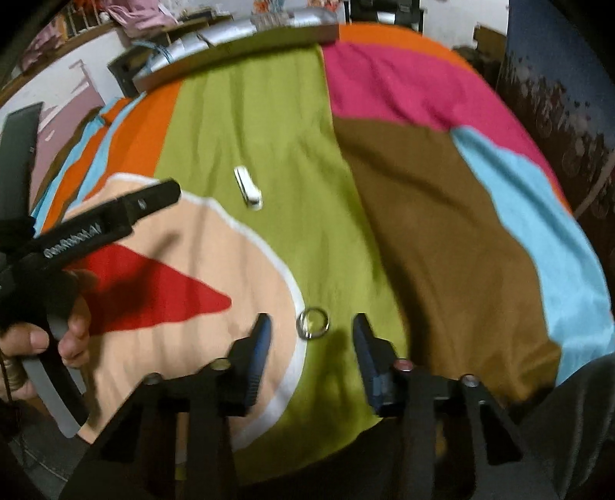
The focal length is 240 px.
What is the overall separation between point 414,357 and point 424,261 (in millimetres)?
64

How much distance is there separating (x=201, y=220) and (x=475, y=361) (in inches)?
9.16

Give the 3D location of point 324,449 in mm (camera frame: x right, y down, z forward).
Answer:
(10, 126, 119)

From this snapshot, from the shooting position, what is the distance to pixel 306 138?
23.6 cm

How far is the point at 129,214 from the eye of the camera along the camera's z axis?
0.293ft

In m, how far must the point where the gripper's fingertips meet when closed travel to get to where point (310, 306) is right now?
0.03

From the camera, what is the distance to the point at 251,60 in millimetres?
243

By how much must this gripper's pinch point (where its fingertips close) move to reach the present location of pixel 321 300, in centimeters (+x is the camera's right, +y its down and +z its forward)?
(0.7, -0.8, 3.2)

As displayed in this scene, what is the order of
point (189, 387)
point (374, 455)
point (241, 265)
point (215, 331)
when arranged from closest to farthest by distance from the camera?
point (189, 387) < point (374, 455) < point (215, 331) < point (241, 265)

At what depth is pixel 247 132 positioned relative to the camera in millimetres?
235

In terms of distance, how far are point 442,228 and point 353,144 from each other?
13.0 centimetres

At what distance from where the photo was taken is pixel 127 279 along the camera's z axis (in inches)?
6.54

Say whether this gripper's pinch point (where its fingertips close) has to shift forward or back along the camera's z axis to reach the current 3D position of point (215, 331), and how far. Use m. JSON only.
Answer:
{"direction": "forward", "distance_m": 0.021}

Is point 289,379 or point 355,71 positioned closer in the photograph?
point 289,379

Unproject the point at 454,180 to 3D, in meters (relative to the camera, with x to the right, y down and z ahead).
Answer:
(0.143, -0.078, 0.191)

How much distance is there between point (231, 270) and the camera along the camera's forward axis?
0.558ft

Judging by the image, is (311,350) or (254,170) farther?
(254,170)

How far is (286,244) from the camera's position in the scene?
0.600ft

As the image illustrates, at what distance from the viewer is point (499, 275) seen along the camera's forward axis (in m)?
0.14

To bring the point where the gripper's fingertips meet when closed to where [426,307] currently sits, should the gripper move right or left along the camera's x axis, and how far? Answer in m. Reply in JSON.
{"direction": "right", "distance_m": 0.071}

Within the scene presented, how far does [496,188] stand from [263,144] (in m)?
0.26

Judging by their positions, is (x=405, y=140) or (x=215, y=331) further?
(x=405, y=140)

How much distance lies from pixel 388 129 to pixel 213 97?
0.23m

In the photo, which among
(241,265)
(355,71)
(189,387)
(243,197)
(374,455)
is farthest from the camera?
(355,71)

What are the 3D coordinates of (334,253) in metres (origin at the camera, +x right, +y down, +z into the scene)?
(0.019, -0.005, 0.177)

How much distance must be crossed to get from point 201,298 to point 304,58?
324mm

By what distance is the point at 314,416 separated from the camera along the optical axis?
128mm
